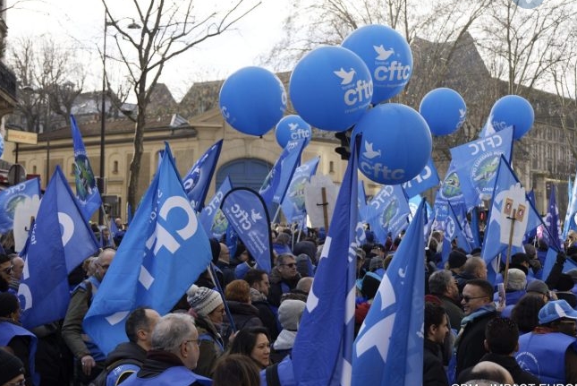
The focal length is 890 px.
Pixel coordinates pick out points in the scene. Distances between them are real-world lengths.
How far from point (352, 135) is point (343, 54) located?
0.80m

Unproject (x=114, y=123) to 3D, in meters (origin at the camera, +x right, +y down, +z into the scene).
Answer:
(-9.98, -4.01, 51.01)

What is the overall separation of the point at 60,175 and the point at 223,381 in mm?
4826

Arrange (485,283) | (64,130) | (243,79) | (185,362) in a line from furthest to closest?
(64,130), (243,79), (485,283), (185,362)

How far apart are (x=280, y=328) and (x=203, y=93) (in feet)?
164

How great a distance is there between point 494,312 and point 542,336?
0.78m

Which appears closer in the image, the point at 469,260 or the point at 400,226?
the point at 469,260

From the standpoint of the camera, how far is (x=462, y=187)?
13.0 m

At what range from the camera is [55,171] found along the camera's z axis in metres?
8.26

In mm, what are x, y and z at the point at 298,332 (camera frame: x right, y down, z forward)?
(53, 756, 4836)

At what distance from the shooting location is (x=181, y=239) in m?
6.64

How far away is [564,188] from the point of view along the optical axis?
6733cm

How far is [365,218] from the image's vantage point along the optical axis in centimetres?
1569

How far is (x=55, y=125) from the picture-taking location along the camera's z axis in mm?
67145

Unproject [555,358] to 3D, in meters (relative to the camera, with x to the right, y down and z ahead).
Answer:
(1.58, 0.98, 5.28)

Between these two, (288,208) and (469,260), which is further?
(288,208)

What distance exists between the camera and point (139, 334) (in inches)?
207

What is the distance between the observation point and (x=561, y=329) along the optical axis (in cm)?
550

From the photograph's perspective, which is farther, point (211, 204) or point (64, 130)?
point (64, 130)

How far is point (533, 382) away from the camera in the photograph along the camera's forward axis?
4852mm

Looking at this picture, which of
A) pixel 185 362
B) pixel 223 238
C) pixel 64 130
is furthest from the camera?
pixel 64 130

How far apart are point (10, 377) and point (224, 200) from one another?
634cm

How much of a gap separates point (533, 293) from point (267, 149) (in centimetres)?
3595
